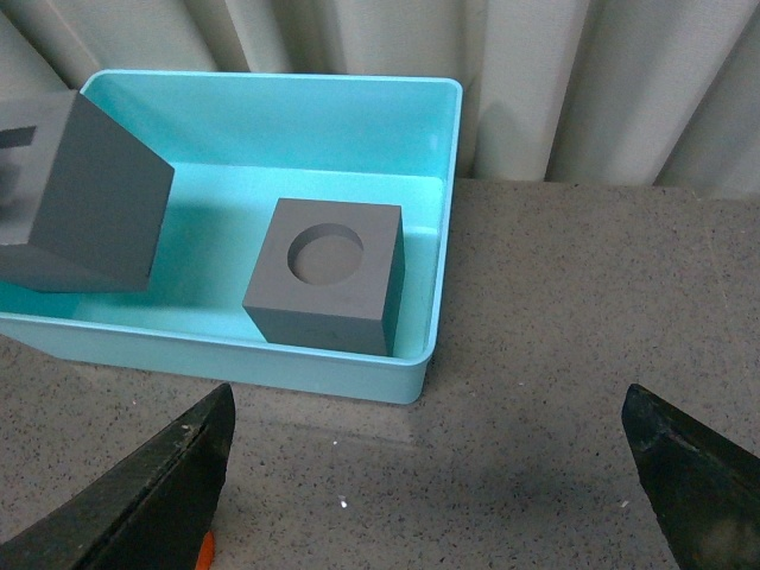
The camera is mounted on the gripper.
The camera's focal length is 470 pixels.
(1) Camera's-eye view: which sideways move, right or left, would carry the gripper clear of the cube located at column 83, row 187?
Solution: right
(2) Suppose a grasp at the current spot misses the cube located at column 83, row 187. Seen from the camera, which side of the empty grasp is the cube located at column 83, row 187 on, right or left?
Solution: left
